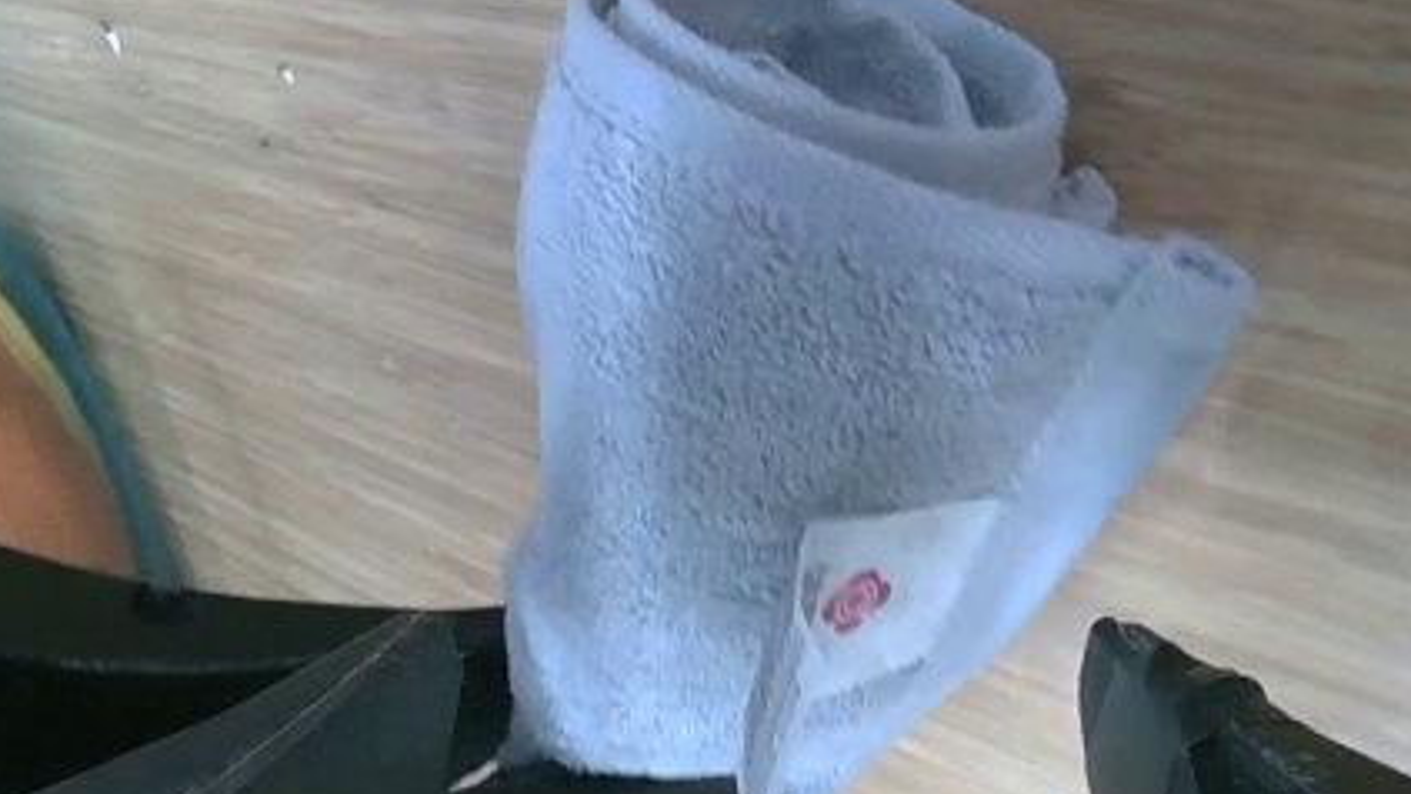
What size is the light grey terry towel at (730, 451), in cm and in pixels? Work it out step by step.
Real size ≈ 11.0 cm
Endpoints: (547, 753), (991, 23)
Size in the image = √((991 − 547)² + (753 − 23)²) = 854 px
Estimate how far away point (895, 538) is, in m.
0.146
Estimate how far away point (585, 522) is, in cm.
15.2
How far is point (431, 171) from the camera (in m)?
0.242
